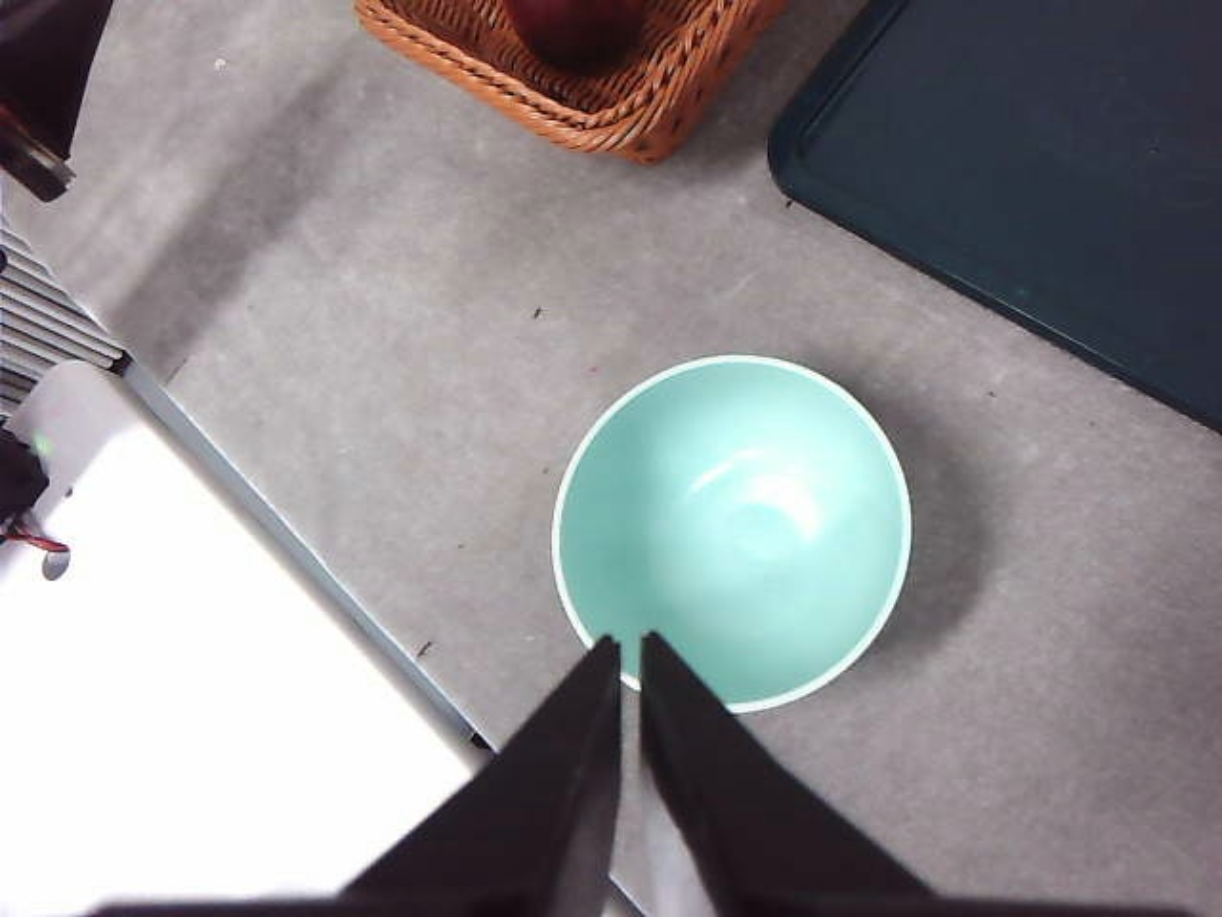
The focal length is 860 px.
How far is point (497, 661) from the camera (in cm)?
35.6
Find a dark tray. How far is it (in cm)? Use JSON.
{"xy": [1041, 172], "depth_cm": 33.4}
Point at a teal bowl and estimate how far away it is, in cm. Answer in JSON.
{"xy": [732, 530], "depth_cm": 33.2}
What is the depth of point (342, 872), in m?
0.352
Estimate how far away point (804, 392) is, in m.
0.296
